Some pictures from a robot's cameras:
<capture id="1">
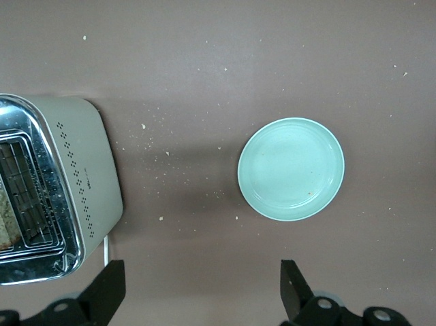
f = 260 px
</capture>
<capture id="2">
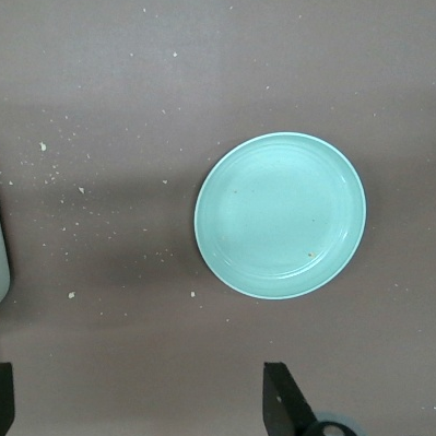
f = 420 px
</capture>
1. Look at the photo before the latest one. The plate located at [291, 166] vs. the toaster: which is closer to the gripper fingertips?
the toaster
